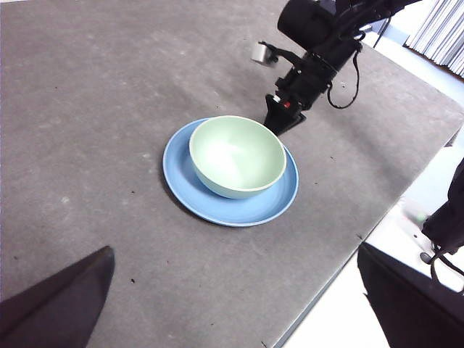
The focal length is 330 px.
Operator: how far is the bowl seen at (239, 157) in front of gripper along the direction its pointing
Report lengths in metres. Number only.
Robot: 0.391
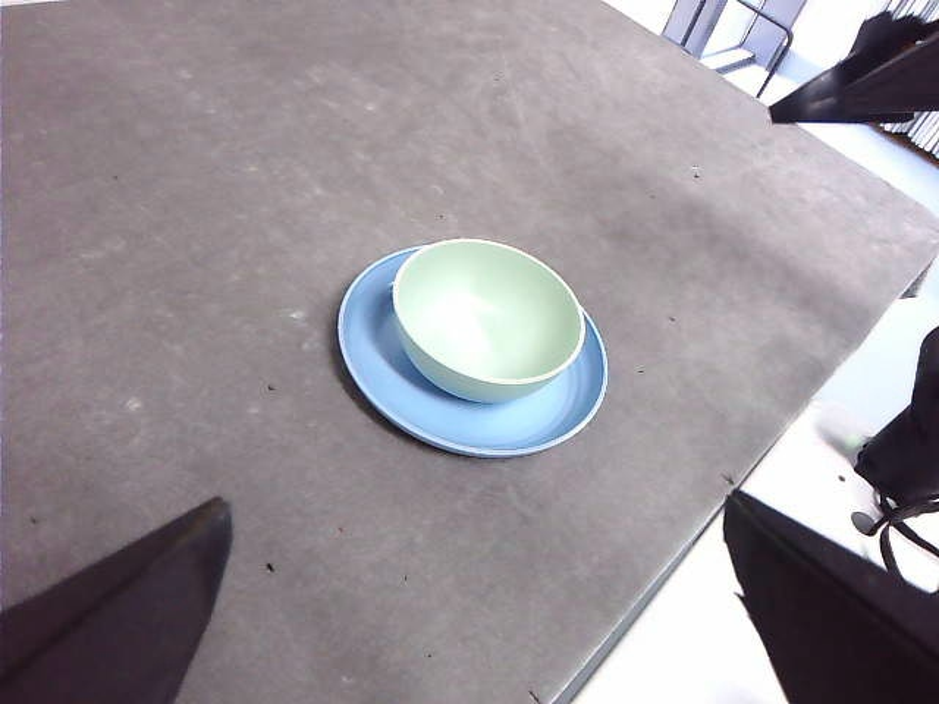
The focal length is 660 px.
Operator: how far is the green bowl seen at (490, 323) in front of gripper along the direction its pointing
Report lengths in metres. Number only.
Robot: 0.391
